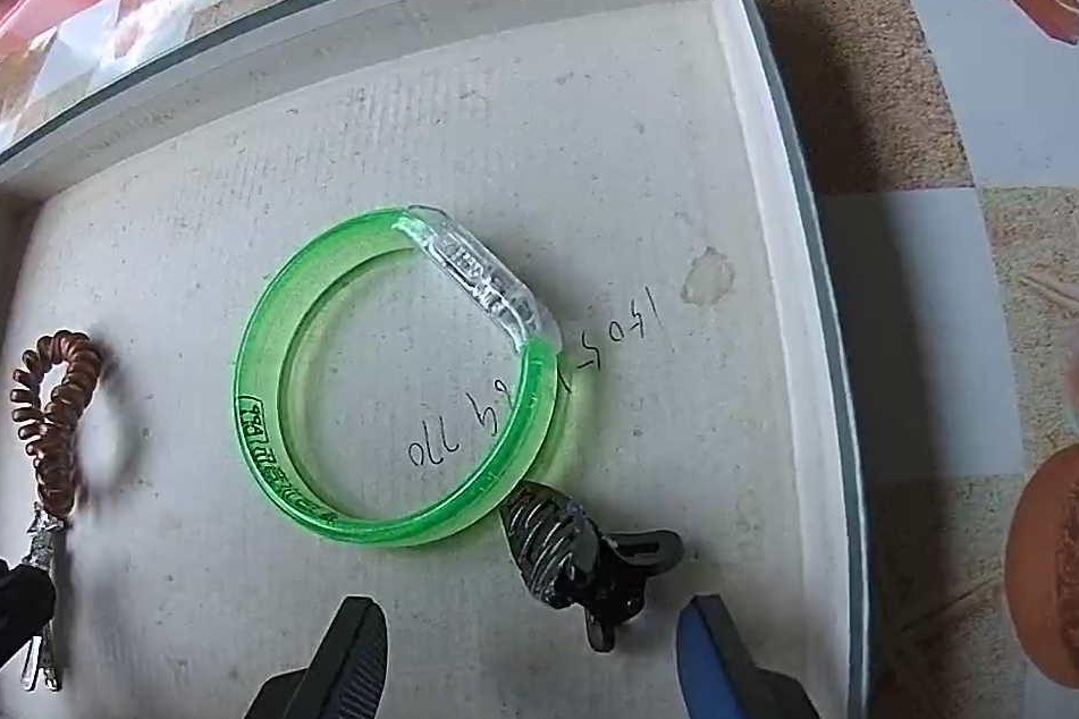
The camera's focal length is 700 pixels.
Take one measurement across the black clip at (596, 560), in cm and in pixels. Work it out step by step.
Real size ≈ 3.4 cm
Edge pixels: (511, 494), (645, 599)
Size in pixels = sqrt((645 - 511)^2 + (599 - 494)^2) = 170 px
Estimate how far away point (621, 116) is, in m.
0.159
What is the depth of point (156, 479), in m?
0.177
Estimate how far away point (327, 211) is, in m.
0.177
